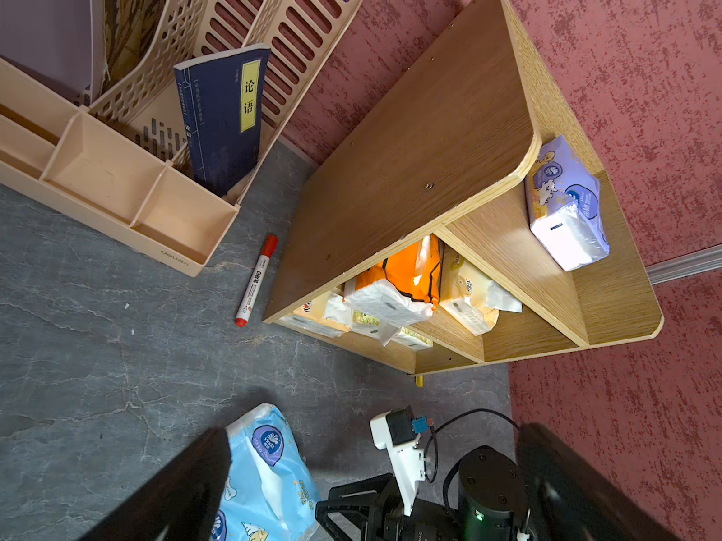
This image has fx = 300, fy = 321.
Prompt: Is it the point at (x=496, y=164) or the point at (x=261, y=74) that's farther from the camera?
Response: Between the point at (x=496, y=164) and the point at (x=261, y=74), the greater distance from the camera belongs to the point at (x=261, y=74).

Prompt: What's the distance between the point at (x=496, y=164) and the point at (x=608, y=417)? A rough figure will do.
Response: The actual distance between the point at (x=496, y=164) and the point at (x=608, y=417) is close to 81 cm.

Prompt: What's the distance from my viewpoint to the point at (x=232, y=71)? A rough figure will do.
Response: The camera depth at the point at (x=232, y=71) is 36 cm.

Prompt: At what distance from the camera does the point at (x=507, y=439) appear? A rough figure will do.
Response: The point at (x=507, y=439) appears at a camera distance of 76 cm.

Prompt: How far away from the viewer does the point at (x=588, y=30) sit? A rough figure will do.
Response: The point at (x=588, y=30) appears at a camera distance of 40 cm.

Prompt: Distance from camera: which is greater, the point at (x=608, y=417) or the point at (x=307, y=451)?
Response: Of the point at (x=608, y=417) and the point at (x=307, y=451), the more distant from the viewpoint is the point at (x=608, y=417).

